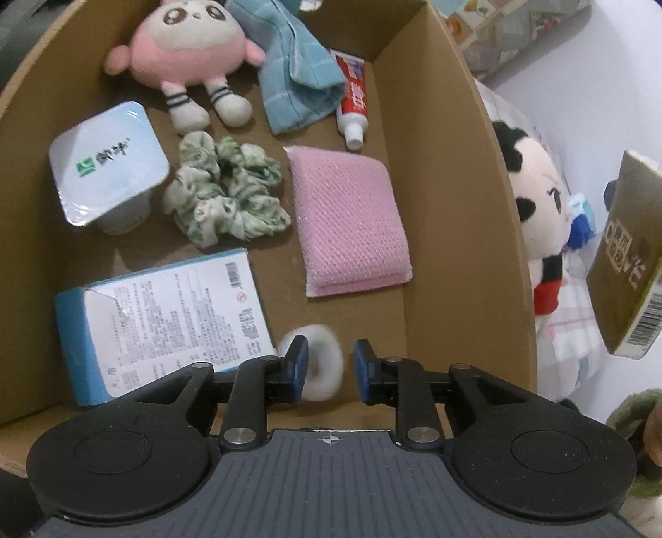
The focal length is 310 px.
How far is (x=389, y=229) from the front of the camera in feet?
0.72

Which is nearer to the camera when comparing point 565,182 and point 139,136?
point 139,136

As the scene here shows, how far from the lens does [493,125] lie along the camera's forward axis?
217 mm

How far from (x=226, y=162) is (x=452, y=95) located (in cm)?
17.7

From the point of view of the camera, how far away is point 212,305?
0.16 meters

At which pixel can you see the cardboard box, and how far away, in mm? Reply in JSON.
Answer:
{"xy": [455, 207], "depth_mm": 201}

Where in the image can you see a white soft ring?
(327,339)

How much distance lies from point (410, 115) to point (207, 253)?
0.670 feet

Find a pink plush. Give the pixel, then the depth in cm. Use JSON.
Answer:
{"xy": [186, 54], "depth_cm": 15.5}

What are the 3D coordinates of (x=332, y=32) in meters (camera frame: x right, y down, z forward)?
(0.000, -0.258, 0.258)

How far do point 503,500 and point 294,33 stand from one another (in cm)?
28.3

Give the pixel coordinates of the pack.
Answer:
(625, 265)

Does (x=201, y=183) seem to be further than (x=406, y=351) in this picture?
No

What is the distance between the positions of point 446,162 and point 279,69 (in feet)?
0.48

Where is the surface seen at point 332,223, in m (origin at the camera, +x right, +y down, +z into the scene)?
(0.000, -0.034, 0.203)

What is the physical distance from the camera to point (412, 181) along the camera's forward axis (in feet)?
0.79

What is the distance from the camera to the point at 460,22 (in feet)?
1.70

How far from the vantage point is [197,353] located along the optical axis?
15.3cm

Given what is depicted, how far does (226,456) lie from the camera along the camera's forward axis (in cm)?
5.3

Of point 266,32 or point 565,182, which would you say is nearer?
point 266,32

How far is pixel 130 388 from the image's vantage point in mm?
131
